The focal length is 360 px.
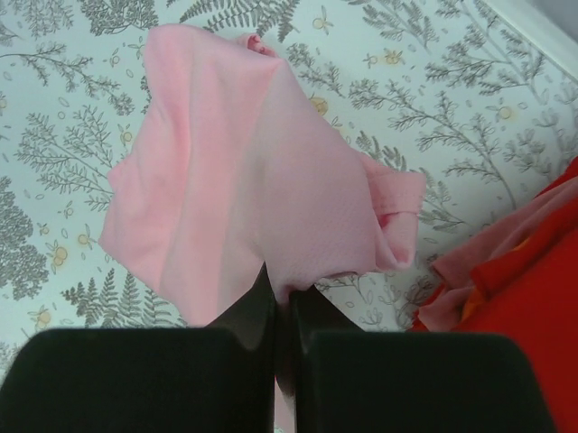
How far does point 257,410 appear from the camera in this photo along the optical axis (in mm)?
60

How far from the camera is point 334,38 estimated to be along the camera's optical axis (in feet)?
0.905

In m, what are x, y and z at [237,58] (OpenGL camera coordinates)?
(-0.030, 0.092, -0.199)

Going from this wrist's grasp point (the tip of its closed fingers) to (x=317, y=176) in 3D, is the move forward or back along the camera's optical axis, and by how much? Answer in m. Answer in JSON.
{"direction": "back", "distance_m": 0.033}

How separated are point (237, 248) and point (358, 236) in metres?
0.062

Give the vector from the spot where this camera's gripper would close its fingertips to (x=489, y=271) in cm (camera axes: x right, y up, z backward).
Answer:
(10.3, -0.7, -3.0)

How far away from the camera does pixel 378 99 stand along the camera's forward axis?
10.84 inches

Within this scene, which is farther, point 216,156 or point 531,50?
point 531,50

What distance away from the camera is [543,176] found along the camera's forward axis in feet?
0.878

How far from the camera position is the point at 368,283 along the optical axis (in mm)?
284

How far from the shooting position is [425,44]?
0.270 metres

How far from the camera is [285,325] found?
8.0 cm

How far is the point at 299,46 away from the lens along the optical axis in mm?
278

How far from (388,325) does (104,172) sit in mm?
268

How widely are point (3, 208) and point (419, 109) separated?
1.187ft

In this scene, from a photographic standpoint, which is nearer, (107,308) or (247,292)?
(247,292)

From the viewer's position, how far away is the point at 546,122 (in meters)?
0.265

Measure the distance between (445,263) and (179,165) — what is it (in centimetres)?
19.1

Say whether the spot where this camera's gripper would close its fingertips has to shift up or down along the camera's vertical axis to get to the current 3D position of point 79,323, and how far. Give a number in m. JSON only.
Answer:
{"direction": "down", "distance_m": 0.071}

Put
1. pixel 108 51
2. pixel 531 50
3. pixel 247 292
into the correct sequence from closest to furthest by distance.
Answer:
1. pixel 247 292
2. pixel 531 50
3. pixel 108 51

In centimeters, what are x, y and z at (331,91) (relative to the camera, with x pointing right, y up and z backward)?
(3.3, 10.1, -27.8)

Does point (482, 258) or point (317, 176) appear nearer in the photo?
point (317, 176)

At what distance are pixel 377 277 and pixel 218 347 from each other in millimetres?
262

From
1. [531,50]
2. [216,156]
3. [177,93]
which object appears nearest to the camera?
[216,156]

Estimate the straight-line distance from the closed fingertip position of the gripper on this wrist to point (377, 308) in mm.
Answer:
161

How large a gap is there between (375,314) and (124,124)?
25.9 centimetres

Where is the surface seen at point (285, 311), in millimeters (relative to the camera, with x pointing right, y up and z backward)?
(-1, -23, -90)
